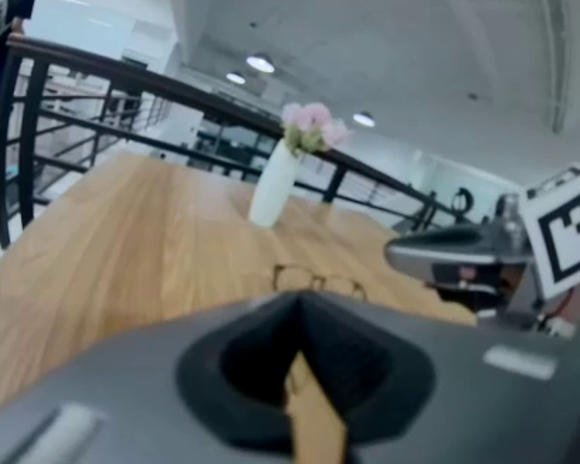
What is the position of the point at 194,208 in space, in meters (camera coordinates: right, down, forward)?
(-0.203, -0.044, 0.431)

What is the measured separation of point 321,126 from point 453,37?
381.1cm

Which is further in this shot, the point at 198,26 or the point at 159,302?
the point at 198,26

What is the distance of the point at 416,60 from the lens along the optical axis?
268.5cm

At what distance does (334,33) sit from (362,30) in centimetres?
55.3

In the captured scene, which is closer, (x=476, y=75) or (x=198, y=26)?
(x=476, y=75)

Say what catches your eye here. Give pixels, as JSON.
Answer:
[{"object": "glasses", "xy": [316, 280]}]

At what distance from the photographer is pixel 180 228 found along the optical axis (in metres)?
0.349

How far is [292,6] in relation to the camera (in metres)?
2.270

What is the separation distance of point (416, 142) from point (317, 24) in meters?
4.067

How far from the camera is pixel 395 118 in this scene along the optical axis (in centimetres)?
468.6

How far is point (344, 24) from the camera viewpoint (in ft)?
8.005

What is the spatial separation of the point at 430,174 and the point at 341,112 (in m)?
3.142

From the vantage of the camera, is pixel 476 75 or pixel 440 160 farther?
pixel 440 160

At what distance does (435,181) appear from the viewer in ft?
16.544

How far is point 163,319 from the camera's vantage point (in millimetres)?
201

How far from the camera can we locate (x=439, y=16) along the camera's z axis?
1.578 meters

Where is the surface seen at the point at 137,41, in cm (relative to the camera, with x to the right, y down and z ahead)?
(-314.3, -358.6, 263.7)
